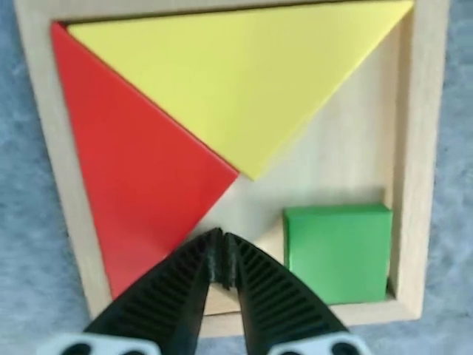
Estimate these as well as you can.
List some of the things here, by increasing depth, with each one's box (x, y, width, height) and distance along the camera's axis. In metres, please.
- yellow triangle block: [69, 0, 343, 179], 0.097 m
- red triangle block: [51, 23, 187, 274], 0.106 m
- wooden puzzle tray: [15, 0, 434, 337], 0.111 m
- green block: [284, 204, 108, 100], 0.113 m

